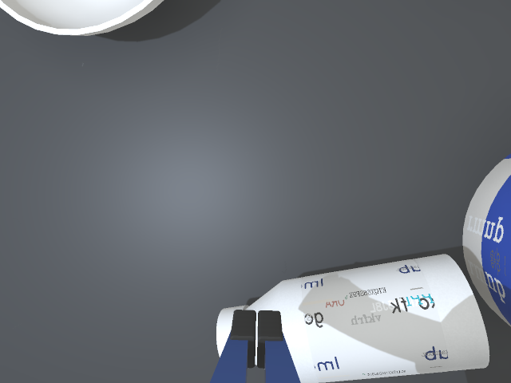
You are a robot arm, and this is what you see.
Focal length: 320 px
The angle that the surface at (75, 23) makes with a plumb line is 41 degrees.
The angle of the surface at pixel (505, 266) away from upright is 1 degree.
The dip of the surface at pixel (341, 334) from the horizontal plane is 13 degrees.
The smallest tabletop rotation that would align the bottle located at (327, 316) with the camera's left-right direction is 14 degrees.
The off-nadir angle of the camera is 13 degrees.
